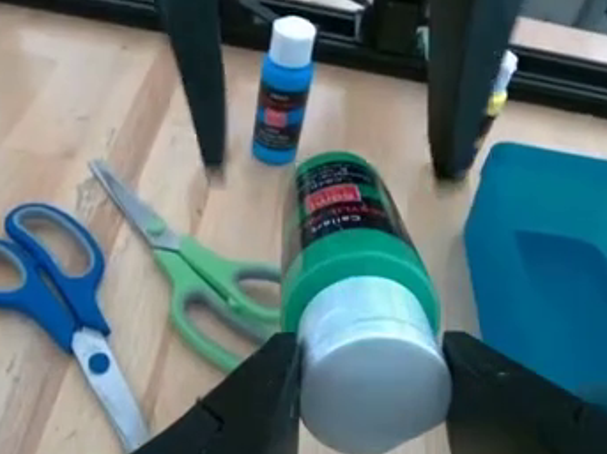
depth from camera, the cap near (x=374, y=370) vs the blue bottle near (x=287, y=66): closer
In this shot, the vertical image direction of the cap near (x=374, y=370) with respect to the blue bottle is down.
